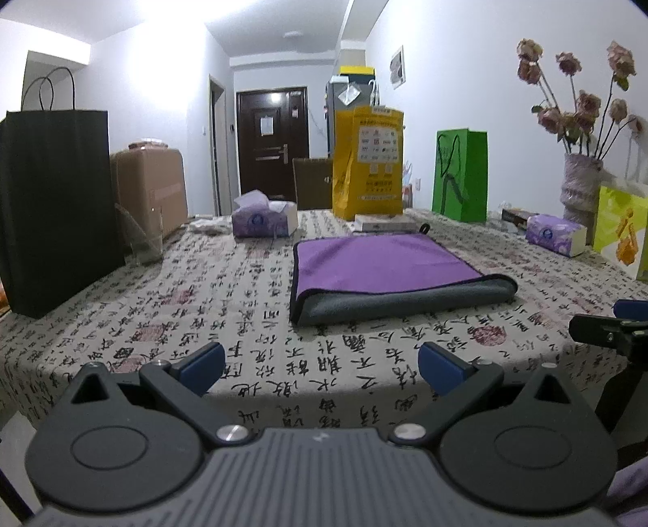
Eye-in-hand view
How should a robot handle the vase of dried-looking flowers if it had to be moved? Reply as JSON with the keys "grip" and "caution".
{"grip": "hold the vase gently around its body and keep it upright", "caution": "move slowly and avoid knocking the flower heads"}

The surface at (439, 180) vs the half-folded towel near (389, 272): is the first one nearer the camera? (Y/N)
N

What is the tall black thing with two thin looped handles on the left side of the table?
It is a large black shopping bag.

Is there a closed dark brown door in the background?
Yes, a dark brown door is shut at the back of the room.

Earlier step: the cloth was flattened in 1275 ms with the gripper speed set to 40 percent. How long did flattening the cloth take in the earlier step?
Flattening the cloth took 1275 ms.

